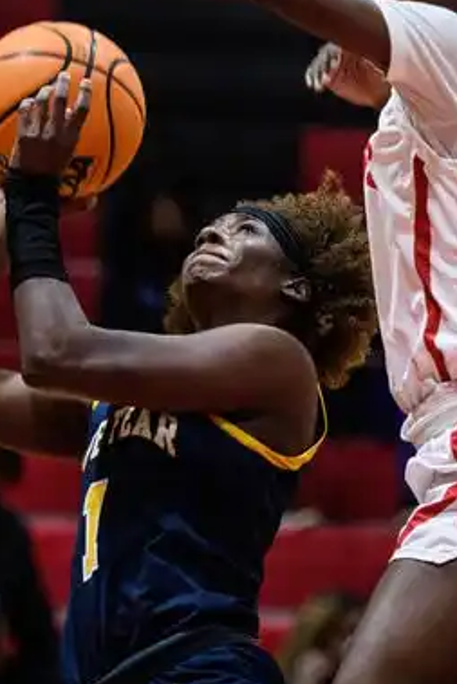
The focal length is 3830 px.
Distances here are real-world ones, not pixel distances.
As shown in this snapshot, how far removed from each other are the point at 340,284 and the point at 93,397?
0.84m

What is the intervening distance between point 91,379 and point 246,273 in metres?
0.66

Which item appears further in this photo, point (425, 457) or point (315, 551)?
point (315, 551)

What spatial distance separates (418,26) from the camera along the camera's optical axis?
553cm

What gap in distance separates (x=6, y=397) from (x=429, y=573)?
1.04 m

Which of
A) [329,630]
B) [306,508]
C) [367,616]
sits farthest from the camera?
[306,508]

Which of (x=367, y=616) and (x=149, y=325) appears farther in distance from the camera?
(x=149, y=325)

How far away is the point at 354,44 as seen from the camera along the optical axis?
5432 mm

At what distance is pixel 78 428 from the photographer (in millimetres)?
6361

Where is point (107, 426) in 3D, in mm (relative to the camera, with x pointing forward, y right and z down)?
(5968, -188, 132)

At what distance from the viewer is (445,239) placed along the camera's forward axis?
574 cm

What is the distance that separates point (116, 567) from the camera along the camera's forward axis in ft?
18.6

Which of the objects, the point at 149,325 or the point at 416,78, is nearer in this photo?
the point at 416,78

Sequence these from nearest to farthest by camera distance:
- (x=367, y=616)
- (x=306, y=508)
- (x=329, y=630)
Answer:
(x=367, y=616) → (x=329, y=630) → (x=306, y=508)

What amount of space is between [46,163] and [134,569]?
62 cm

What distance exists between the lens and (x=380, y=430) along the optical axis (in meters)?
14.0

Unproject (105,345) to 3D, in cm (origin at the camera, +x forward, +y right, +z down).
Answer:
(548, -18, 1)

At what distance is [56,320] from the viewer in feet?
17.8

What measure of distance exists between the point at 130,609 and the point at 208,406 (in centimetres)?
33

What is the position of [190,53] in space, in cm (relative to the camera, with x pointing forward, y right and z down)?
(1770, -18, -134)

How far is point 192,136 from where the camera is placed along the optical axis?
16.7 meters

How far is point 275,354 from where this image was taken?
5.77 m

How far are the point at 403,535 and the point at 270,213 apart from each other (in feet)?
2.39
